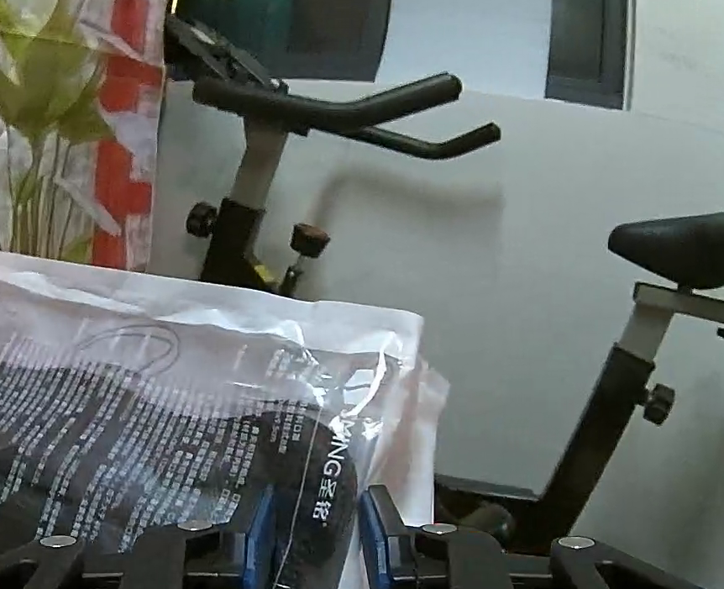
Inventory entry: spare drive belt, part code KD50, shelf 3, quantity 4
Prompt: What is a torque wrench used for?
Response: A torque wrench is used to tighten a bolt or nut to a specific torque.

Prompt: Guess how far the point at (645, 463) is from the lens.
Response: approx. 101.0 cm

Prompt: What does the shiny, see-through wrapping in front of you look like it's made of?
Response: It looks like thin, clear plastic.

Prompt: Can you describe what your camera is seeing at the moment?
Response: My gripper's fingers are at a clear plastic package with dark contents and rows of small printed text, with a black and grey exercise bike and a light wall behind it.

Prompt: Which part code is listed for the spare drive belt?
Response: The part code listed for the spare drive belt is KD50.

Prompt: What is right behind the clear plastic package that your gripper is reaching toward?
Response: An exercise bike is behind the package, standing near a pale wall.

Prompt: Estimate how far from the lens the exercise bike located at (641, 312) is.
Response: approx. 73.4 cm

